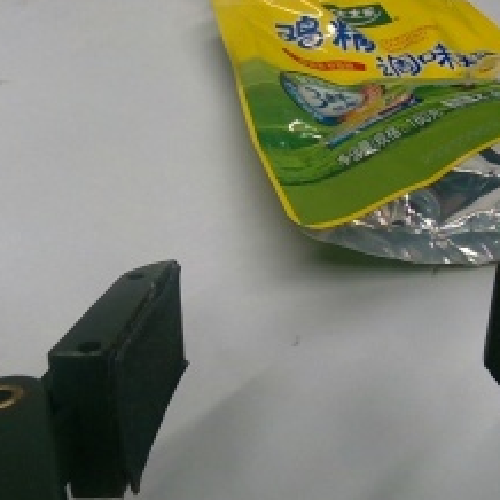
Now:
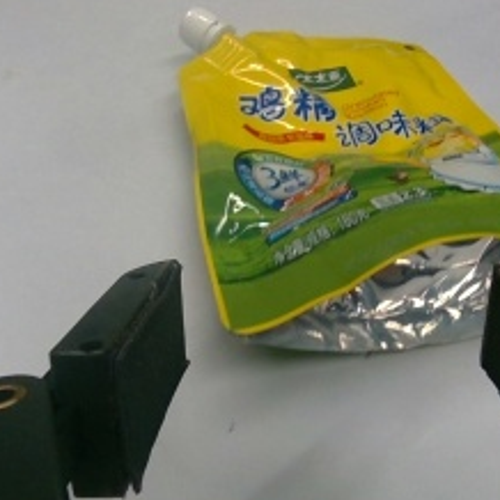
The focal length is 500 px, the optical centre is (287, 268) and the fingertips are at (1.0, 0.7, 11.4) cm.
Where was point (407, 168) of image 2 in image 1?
[469, 80]
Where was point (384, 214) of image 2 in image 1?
[459, 111]
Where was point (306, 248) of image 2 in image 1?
[374, 149]
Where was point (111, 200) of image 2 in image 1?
[146, 118]
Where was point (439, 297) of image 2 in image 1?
out of view
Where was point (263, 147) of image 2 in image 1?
[305, 70]
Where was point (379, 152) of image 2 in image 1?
[426, 78]
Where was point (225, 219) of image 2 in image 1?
[277, 129]
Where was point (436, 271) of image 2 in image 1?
out of view
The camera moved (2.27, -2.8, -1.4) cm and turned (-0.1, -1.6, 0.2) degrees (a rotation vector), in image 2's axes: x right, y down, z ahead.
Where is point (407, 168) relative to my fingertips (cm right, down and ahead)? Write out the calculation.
Same point in image 1: (469, 80)
Lens distortion: small
Without the rotation = (469, 80) rotated by (0.1, 1.6, -0.2) degrees = (484, 76)
Disparity in y = 76 - 168 = -92 px
Pixels from centre = 76 - 268 = -192 px
Depth = (focal length · move down - pixels from centre · move ahead) / disparity = (500 · (-2.8) - (-192) · (-1.4)) / (-92) = (-1400 - 268.8) / (-92) = -1668.8 / (-92) = 18.1 cm
Right of the camera = (x - centre x) · depth / focal length = (407 - 287) · 18.1 / 500 = 4.3 cm
Down from the camera = (y - centre y) · depth / focal length = (168 - 268) · 18.1 / 500 = -3.6 cm
Offset = (right, down, depth) - fingertips = (4.3, -3.6, 18.1) - (1.0, 0.7, 11.4) = (3.3, -4.3, 6.7) cm
Would closing now pinch that exact spot? no
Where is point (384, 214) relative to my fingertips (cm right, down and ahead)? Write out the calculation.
Same point in image 1: (459, 111)
Lens distortion: small
Without the rotation = (459, 111) rotated by (0.1, 1.6, -0.2) degrees = (474, 108)
Disparity in y = 108 - 214 = -106 px
Pixels from centre = 108 - 268 = -160 px
Depth = (focal length · move down - pixels from centre · move ahead) / disparity = (500 · (-2.8) - (-160) · (-1.4)) / (-106) = (-1400 - 224) / (-106) = -1624 / (-106) = 15.3 cm
Right of the camera = (x - centre x) · depth / focal length = (384 - 287) · 15.3 / 500 = 3.0 cm
Down from the camera = (y - centre y) · depth / focal length = (214 - 268) · 15.3 / 500 = -1.7 cm
Offset = (right, down, depth) - fingertips = (3.0, -1.7, 15.3) - (1.0, 0.7, 11.4) = (2.0, -2.4, 3.9) cm
Would closing now pinch that exact spot? no
